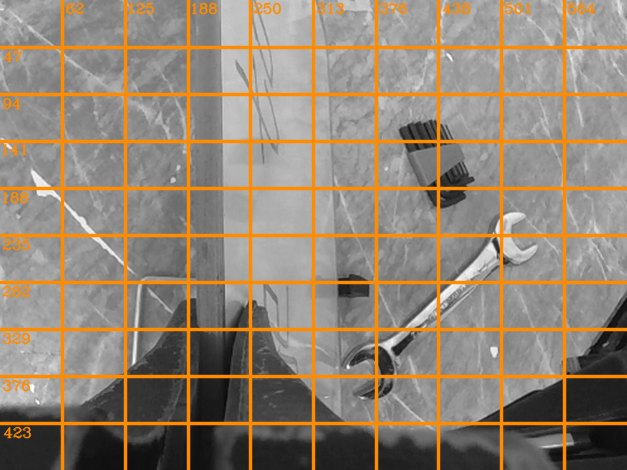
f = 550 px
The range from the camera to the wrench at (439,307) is 46.7 cm.
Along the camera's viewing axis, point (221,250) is 12.4 cm out.
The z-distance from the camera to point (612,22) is 60.3 cm.
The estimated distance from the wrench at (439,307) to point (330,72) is 21.5 cm.
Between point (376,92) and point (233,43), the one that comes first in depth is point (233,43).
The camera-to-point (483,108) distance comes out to 52.1 cm.
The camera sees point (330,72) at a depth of 45.9 cm.
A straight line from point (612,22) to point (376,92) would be 29.9 cm long.
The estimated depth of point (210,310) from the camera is 12.1 cm.
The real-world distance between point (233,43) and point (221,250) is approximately 6.1 cm.
